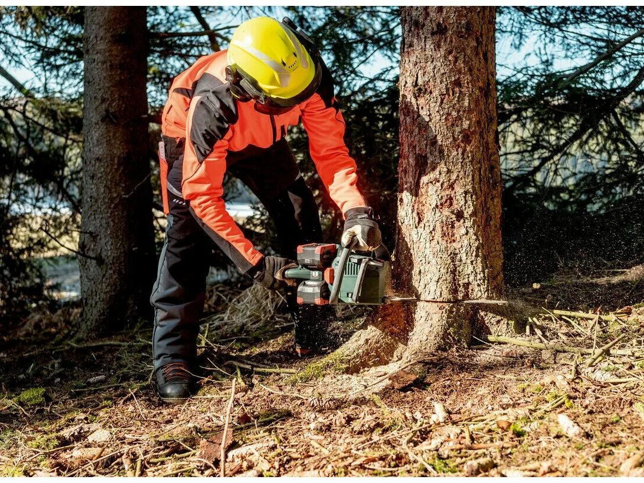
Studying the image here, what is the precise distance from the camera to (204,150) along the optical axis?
296 cm

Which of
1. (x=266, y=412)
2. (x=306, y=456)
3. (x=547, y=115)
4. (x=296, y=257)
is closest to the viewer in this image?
(x=306, y=456)

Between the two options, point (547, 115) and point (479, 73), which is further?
point (547, 115)

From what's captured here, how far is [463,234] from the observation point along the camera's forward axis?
3131mm

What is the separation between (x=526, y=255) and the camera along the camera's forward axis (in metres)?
4.50

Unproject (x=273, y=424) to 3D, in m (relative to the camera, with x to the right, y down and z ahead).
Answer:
(-0.23, 0.88, 2.70)

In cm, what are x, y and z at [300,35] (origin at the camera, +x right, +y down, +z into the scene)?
(-12, -113, 307)

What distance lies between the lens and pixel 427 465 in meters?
2.17

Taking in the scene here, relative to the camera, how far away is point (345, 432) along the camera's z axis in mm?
2502

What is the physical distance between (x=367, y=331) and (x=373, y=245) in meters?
0.62

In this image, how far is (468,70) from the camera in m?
3.07

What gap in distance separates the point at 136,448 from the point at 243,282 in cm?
318

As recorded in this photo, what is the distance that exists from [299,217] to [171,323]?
1.04m

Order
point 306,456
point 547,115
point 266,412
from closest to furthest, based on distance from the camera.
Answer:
point 306,456, point 266,412, point 547,115

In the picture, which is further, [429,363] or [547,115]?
[547,115]

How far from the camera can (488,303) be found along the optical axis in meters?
3.16

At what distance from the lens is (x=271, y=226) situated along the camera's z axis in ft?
16.6

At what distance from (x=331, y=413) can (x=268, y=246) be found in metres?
2.66

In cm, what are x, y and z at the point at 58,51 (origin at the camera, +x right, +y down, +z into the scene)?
(-248, -179, 532)

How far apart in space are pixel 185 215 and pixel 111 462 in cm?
140

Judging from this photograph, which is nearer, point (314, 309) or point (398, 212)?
point (398, 212)

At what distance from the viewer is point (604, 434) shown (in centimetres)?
216

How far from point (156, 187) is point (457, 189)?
376 centimetres
